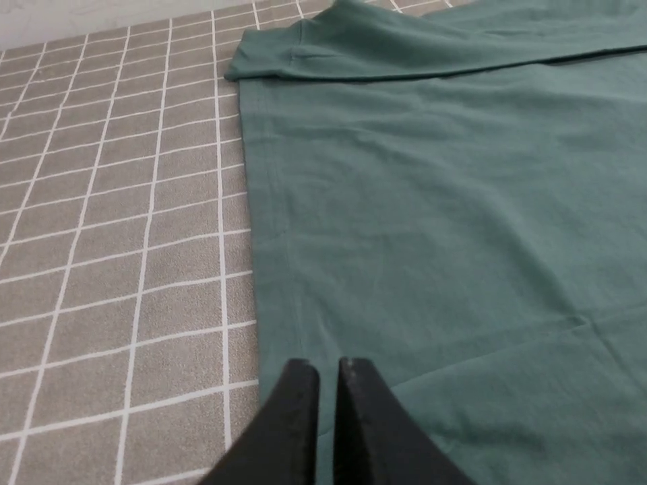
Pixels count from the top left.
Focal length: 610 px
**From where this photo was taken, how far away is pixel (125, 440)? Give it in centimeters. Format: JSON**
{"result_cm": 27.0}

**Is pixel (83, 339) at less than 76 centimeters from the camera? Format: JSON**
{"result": true}

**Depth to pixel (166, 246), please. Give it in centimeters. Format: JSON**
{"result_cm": 37.4}

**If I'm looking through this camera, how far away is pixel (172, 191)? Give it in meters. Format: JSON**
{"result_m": 0.421}

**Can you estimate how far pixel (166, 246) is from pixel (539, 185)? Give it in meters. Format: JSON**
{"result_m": 0.228}

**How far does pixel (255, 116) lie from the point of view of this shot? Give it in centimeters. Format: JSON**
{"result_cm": 48.3}

